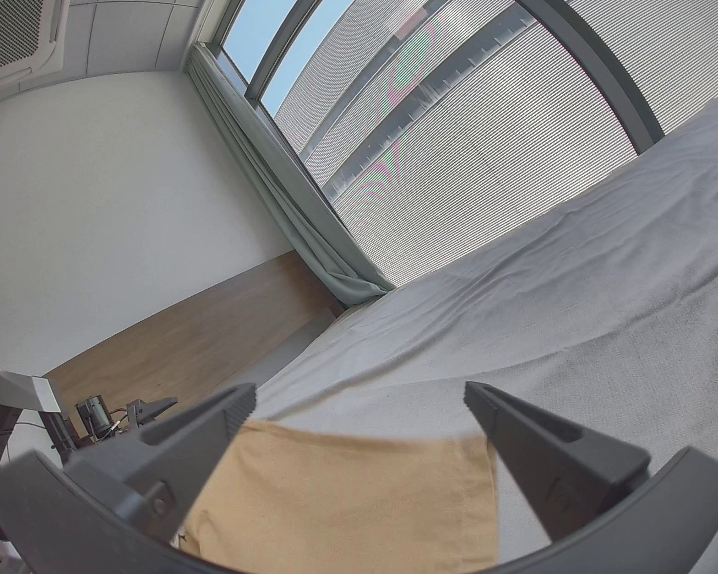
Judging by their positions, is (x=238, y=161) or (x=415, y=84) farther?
(x=238, y=161)

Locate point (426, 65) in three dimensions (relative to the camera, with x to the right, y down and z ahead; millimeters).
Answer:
(289, -917, 723)

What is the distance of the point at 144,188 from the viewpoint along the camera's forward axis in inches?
35.52

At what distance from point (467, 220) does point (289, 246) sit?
38.47 inches

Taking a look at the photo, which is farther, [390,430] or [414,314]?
[414,314]

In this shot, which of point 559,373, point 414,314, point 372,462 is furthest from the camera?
point 414,314

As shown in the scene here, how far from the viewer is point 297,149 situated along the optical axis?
1245 millimetres

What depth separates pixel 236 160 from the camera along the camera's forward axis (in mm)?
1317

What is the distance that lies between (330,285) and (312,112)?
96.6 cm

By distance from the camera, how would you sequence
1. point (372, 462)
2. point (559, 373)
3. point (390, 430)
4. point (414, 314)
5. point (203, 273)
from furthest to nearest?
point (203, 273), point (414, 314), point (390, 430), point (372, 462), point (559, 373)

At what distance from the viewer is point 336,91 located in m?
0.976

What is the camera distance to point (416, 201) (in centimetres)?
100.1

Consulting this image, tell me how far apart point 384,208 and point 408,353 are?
829 millimetres

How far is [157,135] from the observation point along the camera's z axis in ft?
3.285

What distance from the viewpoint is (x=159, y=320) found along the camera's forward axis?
0.790 metres

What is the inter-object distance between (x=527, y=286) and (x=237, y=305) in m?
1.091

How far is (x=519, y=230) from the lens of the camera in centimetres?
68.1

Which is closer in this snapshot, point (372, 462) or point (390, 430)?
point (372, 462)

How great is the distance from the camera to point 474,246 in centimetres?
94.3

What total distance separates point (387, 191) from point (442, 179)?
265mm

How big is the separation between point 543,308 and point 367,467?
30.2 centimetres

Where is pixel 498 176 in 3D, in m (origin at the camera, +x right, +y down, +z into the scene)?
(0.547, -0.421, 0.782)

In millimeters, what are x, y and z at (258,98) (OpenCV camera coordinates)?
(-694, -1281, 1254)
